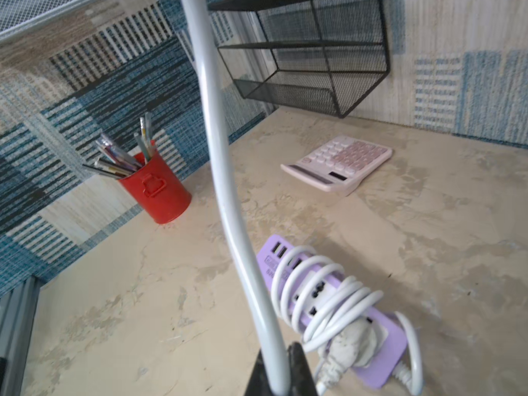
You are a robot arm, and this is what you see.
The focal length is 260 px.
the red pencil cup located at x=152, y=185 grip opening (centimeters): 11.2
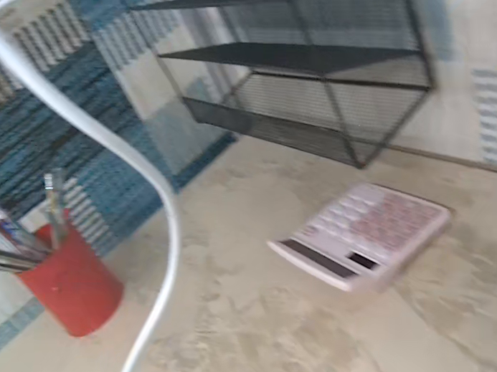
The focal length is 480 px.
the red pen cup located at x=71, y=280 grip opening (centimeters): 11.1
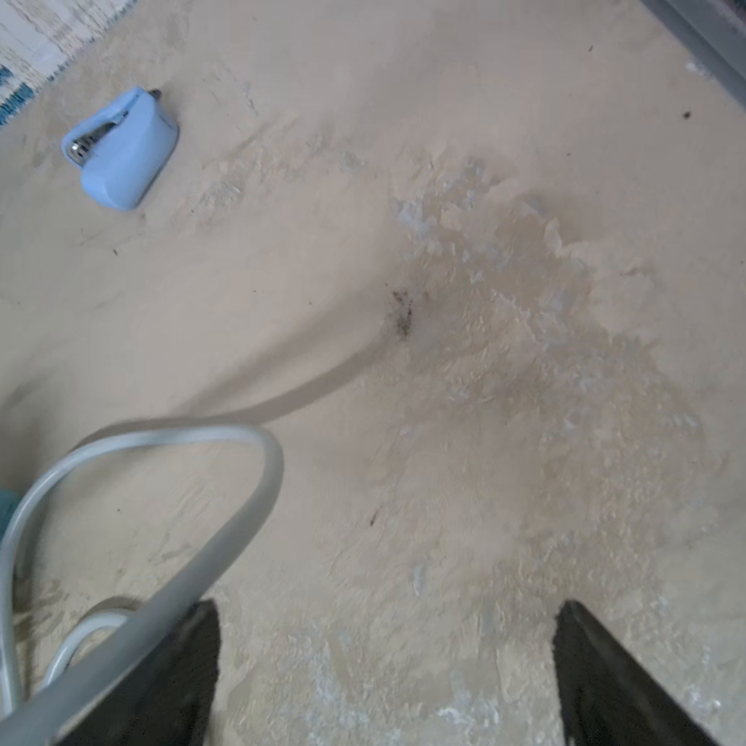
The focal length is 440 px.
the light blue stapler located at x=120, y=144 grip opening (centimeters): 5.9
